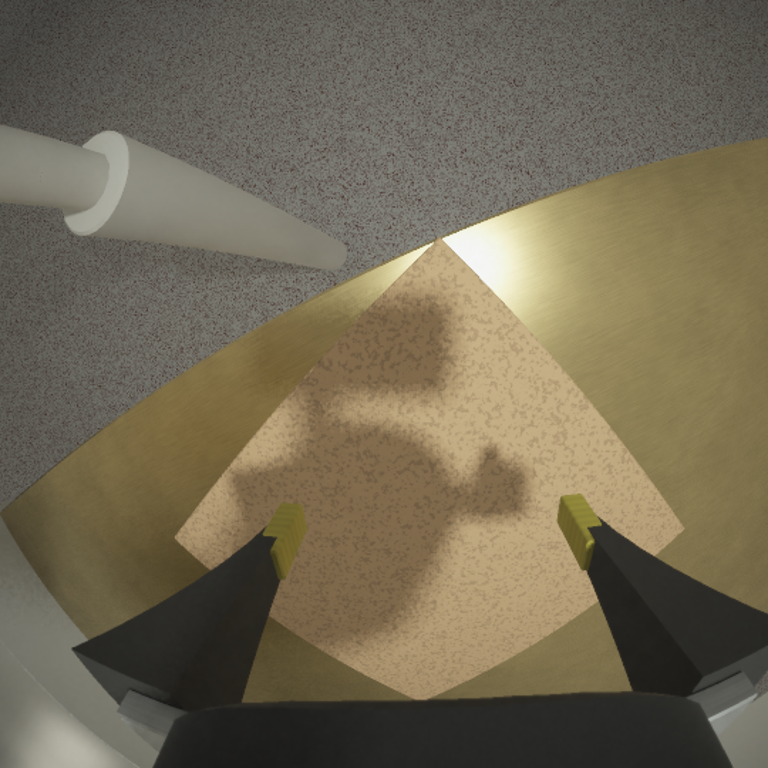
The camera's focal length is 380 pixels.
**How far is the box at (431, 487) from the end of the gripper fingers?**
3.7 inches.

**Is the target, the surface at (639, 211), left or right of where the fingers are?**
Right.

**Still short of the surface at (416, 397) after the jaws advance 2 inches straight ahead?**
Yes.

